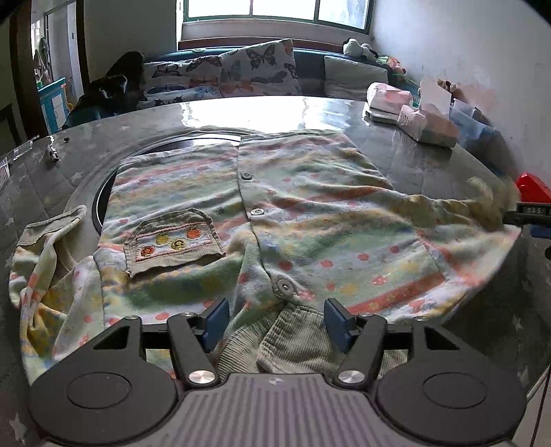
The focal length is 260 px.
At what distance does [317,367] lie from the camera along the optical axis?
0.451ft

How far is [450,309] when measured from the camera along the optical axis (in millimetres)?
155

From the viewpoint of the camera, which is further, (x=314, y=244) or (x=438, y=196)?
(x=438, y=196)

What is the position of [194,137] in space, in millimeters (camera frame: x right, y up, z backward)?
(-132, 166, -364)

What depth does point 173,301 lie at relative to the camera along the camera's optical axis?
16.6 centimetres

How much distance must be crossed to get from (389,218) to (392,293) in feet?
0.31

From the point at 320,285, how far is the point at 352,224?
0.08 m

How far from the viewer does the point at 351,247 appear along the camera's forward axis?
21.4cm

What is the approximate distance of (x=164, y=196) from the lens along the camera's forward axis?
258 millimetres

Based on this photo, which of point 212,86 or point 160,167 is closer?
point 160,167

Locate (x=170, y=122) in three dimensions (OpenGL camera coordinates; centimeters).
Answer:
(-19.9, 22.3, -40.9)

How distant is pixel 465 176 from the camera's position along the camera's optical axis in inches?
14.37

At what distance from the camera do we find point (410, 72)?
1836 millimetres

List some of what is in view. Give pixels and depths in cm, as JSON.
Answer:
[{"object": "small pocket", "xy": [172, 244], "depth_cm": 20.6}, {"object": "ribbed collar", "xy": [296, 337], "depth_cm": 15.1}]

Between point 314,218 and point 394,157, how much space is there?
229 millimetres

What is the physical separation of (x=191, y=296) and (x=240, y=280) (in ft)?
0.12

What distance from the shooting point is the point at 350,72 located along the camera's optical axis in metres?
1.70

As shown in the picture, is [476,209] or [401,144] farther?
[401,144]
